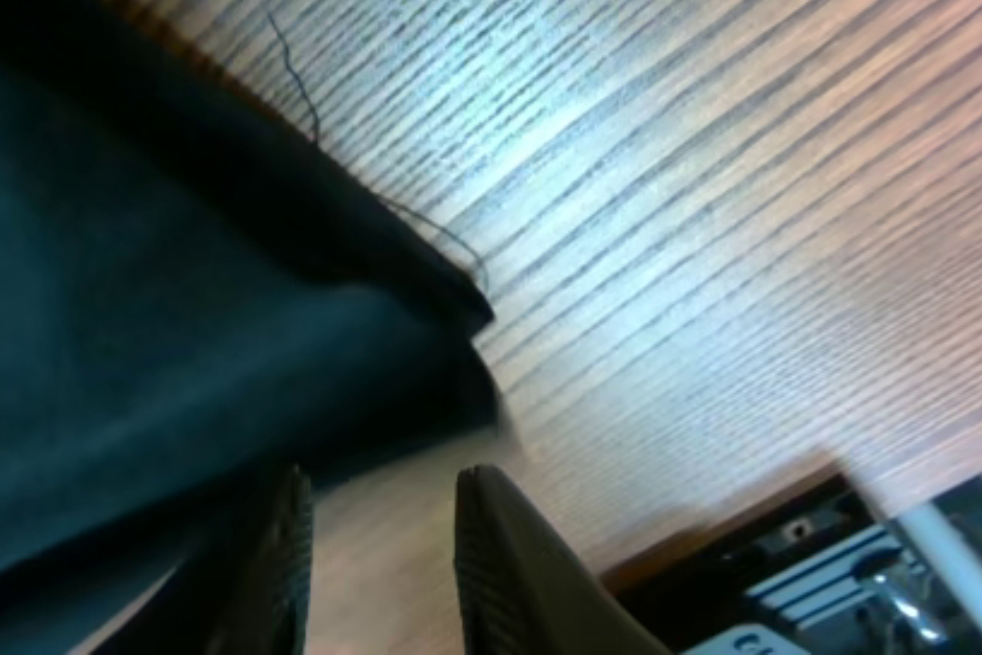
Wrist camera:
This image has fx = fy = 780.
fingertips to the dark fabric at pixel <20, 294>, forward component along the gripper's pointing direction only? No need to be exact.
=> 6 centimeters
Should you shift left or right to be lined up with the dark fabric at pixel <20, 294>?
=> Left
